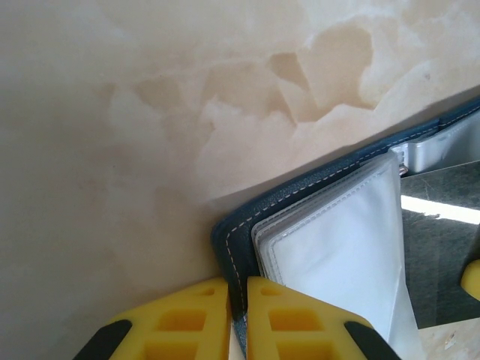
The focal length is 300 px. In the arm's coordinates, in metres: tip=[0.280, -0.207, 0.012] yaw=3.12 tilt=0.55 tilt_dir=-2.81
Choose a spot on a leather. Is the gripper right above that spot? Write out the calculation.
Leather: pixel (232, 244)
Where the gripper would land: (235, 288)
Error right in the picture ≈ -0.004 m
Error up in the picture ≈ 0.020 m
Picture right, in the arm's axes = (cos(yaw), sin(yaw)) = (cos(3.12), sin(3.12)) = (-1.000, 0.022)
Picture up, in the arm's axes = (-sin(yaw), cos(yaw)) = (-0.022, -1.000)
Move = error right × picture right + error up × picture up = -0.004 × (-1.000, 0.022) + 0.020 × (-0.022, -1.000) = (0.004, -0.020) m
New position = tip + move = (0.280, -0.207) + (0.004, -0.020) = (0.284, -0.227) m
Length of the move = √(0.004² + (-0.020)²) = 0.02040 m
Lined up (within 0.02 m)? 0.02040 ≥ 0.02, so no
